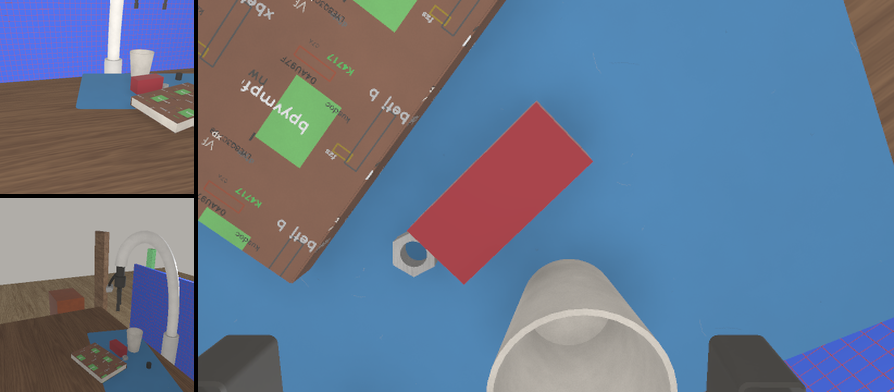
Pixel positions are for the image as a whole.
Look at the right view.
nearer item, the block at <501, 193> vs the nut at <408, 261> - the block
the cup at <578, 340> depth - 360 mm
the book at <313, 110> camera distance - 306 mm
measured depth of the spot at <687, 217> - 349 mm
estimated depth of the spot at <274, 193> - 314 mm
